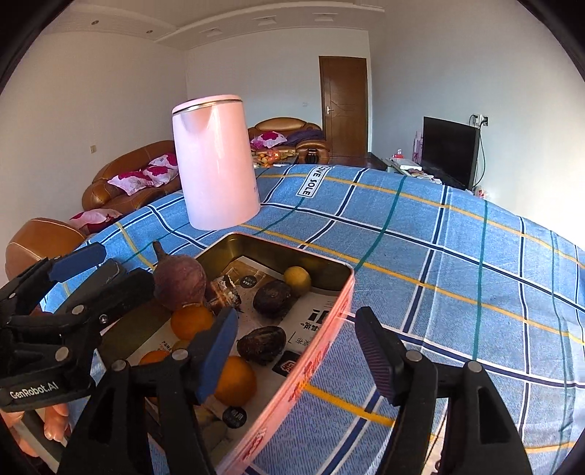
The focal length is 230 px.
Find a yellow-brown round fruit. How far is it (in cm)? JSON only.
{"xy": [236, 384], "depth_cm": 12.6}
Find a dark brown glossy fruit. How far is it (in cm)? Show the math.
Position in the image: (273, 297)
Opposite edges: (263, 314), (282, 281)
Apparent size = √((282 − 263)² + (314 − 281)²) = 38 px
Real size ≈ 3.5 cm
Depth = focal length × real size ÷ apparent size = 230 × 3.5 ÷ 38 = 21.2 cm
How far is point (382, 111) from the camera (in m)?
2.962
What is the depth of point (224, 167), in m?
0.313
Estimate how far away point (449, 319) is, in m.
0.179
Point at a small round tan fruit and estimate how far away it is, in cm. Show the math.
Position in the image: (297, 277)
Opposite edges: (289, 267), (307, 292)
Apparent size = √((307 − 289)² + (292 − 267)²) = 31 px
Real size ≈ 3.0 cm
Depth = focal length × real size ÷ apparent size = 230 × 3.0 ÷ 31 = 22.3 cm
